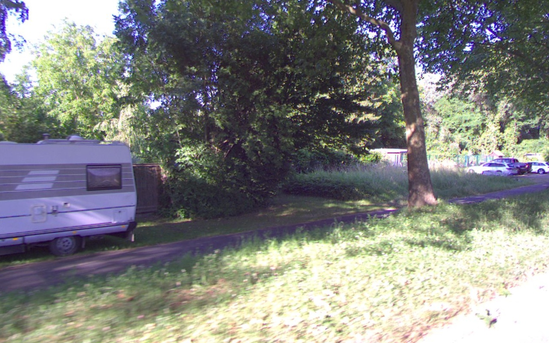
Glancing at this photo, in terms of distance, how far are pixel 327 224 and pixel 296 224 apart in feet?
3.29

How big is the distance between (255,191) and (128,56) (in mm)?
8114

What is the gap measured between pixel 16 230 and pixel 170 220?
267 inches

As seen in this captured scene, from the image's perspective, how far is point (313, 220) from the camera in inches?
609

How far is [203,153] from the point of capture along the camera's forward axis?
17942mm

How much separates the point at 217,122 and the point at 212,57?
2.43 metres

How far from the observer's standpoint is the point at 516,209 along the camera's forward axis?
984 centimetres

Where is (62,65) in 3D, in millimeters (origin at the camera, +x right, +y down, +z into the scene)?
(-22750, -10891, 43891)

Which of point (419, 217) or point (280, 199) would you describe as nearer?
point (419, 217)

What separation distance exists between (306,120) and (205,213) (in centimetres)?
637

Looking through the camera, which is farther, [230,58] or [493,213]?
[230,58]

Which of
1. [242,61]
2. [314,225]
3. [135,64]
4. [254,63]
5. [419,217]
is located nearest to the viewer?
[419,217]

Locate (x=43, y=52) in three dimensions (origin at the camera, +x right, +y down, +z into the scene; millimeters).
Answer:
(-26886, -13290, 47220)

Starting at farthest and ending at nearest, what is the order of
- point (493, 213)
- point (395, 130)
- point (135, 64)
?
point (395, 130) > point (135, 64) > point (493, 213)

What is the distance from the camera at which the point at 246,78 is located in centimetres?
1715

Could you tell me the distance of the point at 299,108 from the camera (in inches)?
846

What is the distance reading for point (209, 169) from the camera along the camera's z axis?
17.5 meters

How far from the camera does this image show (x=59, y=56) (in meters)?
43.2

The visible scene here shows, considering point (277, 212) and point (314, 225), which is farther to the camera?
point (277, 212)

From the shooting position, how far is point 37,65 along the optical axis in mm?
44617

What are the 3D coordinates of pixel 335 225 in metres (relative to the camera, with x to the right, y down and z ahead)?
(1.97, 1.69, 14.19)

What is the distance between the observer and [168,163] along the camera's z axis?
16.8 m

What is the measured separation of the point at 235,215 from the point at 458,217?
9.20m
